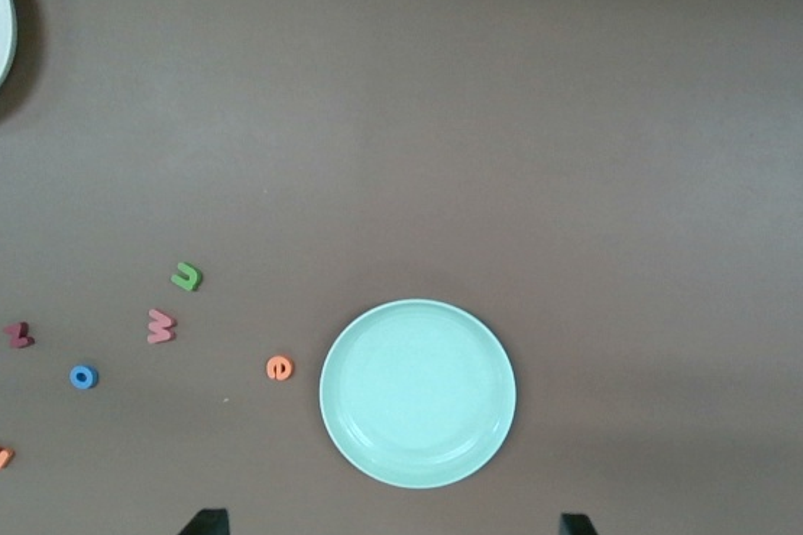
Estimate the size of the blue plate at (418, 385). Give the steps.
True size: about 19.8 cm
Edges: (320, 394), (514, 394)
Size in the image = 514 - 320 = 194 px
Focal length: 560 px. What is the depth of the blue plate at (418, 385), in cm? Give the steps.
Depth = focal length * true size / size in the image = 560 * 19.8 / 194 = 57.2 cm
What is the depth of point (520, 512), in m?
0.609
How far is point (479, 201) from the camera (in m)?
0.556
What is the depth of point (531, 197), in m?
0.554
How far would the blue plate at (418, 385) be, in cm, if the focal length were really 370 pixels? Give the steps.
Depth = focal length * true size / size in the image = 370 * 19.8 / 194 = 37.8 cm
